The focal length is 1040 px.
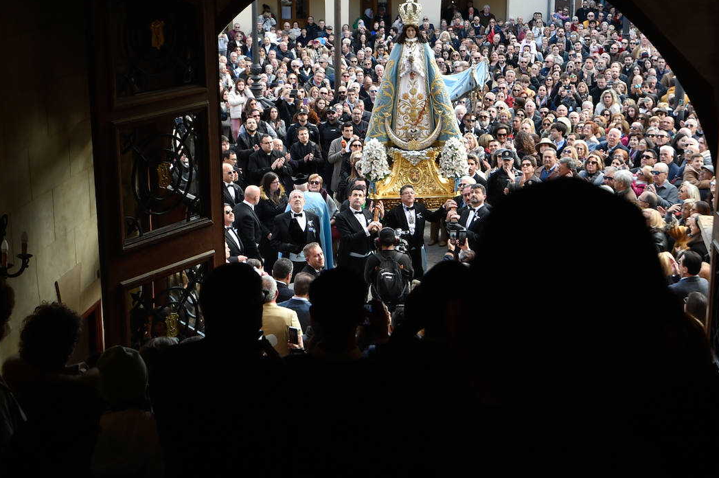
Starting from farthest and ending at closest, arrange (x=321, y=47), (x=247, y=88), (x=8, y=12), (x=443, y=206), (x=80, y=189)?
(x=321, y=47) → (x=247, y=88) → (x=443, y=206) → (x=80, y=189) → (x=8, y=12)

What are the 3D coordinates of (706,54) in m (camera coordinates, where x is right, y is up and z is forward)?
(2.00, 1.06, 5.94)

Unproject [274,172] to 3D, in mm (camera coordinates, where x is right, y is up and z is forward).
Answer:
(-1076, 838, 13175)

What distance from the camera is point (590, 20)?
29.2 m

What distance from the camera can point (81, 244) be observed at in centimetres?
638

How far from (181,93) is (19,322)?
1456 millimetres

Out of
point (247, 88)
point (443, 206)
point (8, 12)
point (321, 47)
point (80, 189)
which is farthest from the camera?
point (321, 47)

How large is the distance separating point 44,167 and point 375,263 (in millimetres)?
3832

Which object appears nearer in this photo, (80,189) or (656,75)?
(80,189)

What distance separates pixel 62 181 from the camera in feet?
19.9

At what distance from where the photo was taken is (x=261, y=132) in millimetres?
14042

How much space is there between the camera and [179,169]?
5.69m

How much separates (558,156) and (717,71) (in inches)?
269

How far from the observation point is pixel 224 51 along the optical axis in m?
22.6

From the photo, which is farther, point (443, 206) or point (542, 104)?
point (542, 104)

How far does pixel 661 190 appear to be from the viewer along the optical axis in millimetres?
10864

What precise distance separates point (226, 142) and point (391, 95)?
305 centimetres

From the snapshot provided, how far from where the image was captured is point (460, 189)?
40.0ft

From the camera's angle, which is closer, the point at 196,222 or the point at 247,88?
the point at 196,222

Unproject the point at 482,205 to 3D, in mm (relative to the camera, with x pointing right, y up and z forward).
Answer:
(1243, 344, 10457)

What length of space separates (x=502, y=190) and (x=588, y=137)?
2207mm

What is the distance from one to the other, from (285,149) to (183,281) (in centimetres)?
867

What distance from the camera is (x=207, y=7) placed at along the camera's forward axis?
18.2ft
